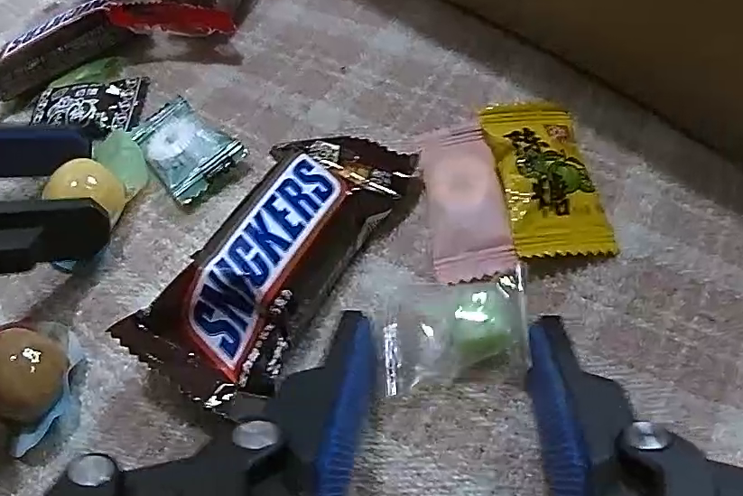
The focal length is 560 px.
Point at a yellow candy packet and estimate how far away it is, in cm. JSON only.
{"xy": [553, 202], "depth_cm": 14.3}
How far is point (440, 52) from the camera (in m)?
0.187
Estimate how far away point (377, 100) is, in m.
0.175
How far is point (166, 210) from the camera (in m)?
0.151
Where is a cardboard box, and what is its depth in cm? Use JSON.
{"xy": [738, 19], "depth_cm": 12.0}
